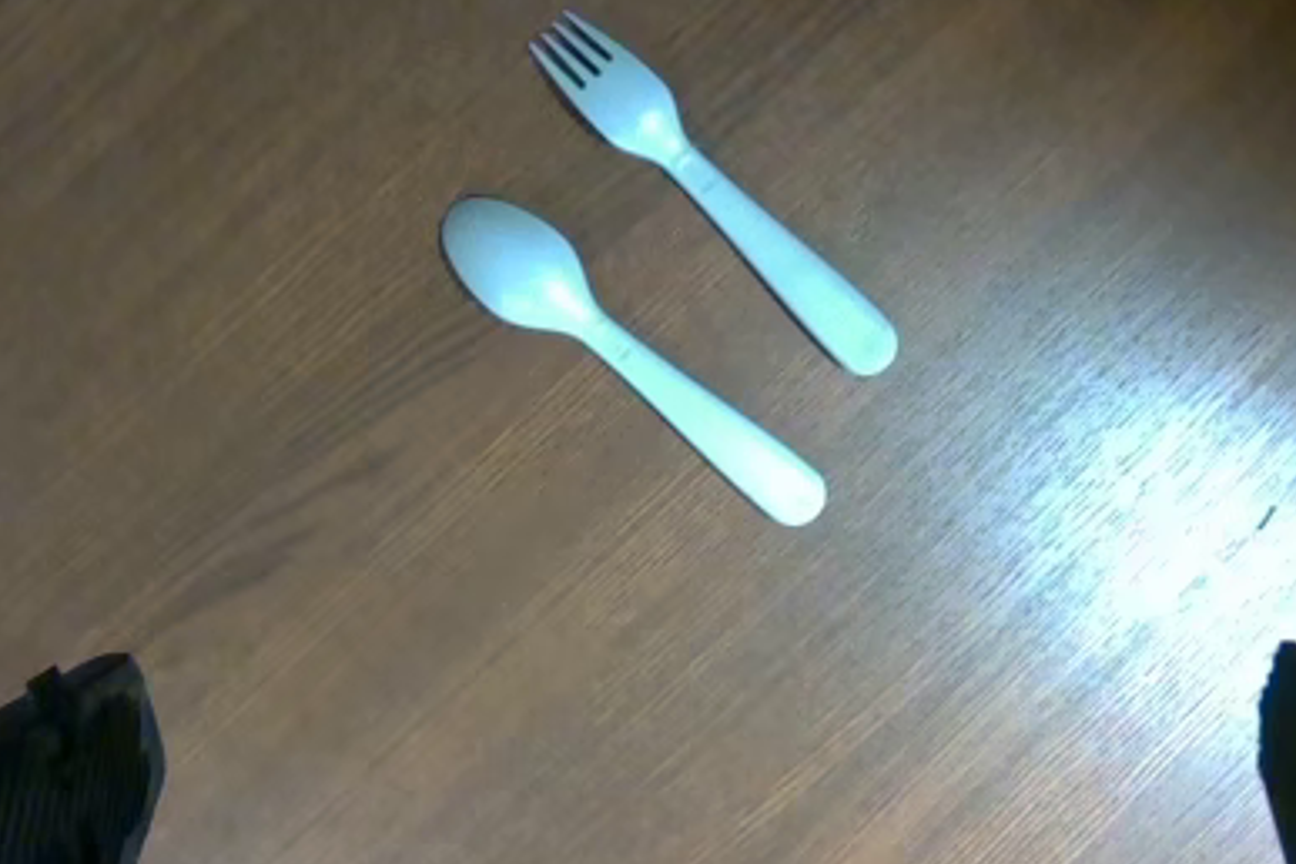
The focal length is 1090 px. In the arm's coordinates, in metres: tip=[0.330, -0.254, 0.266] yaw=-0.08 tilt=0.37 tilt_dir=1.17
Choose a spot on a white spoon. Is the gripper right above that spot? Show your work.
White spoon: pixel (514, 259)
Spot straight below the gripper: (583, 360)
Offset right in the image ≈ -0.023 m
Offset up in the image ≈ 0.033 m
Image right, in the arm's axes = (cos(yaw), sin(yaw)) = (cos(-0.08), sin(-0.08)) = (0.997, -0.080)
Image up, in the arm's axes = (-sin(yaw), cos(yaw)) = (0.080, 0.997)
Move = offset right × image right + offset up × image up = -0.023 × (0.997, -0.080) + 0.033 × (0.080, 0.997) = (-0.020, 0.035) m
New position = tip + move = (0.330, -0.254) + (-0.020, 0.035) = (0.310, -0.219) m
Distance to move = √((-0.020)² + 0.035²) = 0.040 m
Lined up (within 0.02 m)? 0.040 ≥ 0.02, so no
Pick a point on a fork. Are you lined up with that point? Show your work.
Fork: pixel (597, 72)
Spot straight below the gripper: (583, 360)
Offset right in the image ≈ 0.004 m
Offset up in the image ≈ 0.095 m
Image right, in the arm's axes = (cos(yaw), sin(yaw)) = (cos(-0.08), sin(-0.08)) = (0.997, -0.080)
Image up, in the arm's axes = (-sin(yaw), cos(yaw)) = (0.080, 0.997)
Move = offset right × image right + offset up × image up = 0.004 × (0.997, -0.080) + 0.095 × (0.080, 0.997) = (0.012, 0.094) m
New position = tip + move = (0.330, -0.254) + (0.012, 0.094) = (0.342, -0.160) m
Distance to move = √(0.012² + 0.094²) = 0.095 m
Lined up (within 0.02 m)? 0.095 ≥ 0.02, so no
